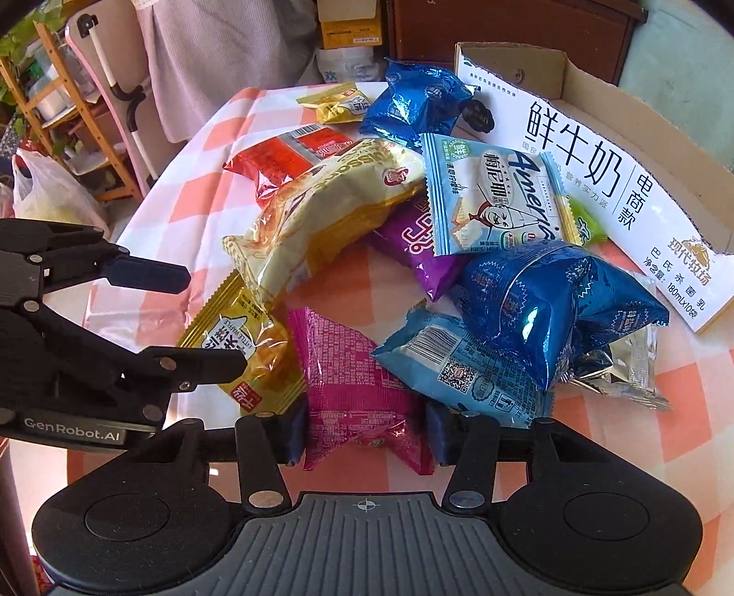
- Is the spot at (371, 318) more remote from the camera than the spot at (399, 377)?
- yes
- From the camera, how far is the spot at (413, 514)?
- 5.3 cm
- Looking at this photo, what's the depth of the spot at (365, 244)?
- 21.3 cm
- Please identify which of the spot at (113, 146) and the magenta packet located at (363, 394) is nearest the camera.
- the magenta packet located at (363, 394)
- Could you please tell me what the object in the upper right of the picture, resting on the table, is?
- It is an open cardboard box with a white printed side bearing Chinese writing.
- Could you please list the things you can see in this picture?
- There are several colourful snack packets, an open cardboard box, a checked tablecloth, black gripper parts, a wooden rack and a plastic bag.
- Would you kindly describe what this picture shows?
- A black gripper is holding a shiny wrapped packet over a table with a checked cloth, where a pile of assorted snack packets lies beside an open box.
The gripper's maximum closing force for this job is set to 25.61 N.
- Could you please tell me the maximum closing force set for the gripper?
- The maximum closing force is set to 25.61 N.
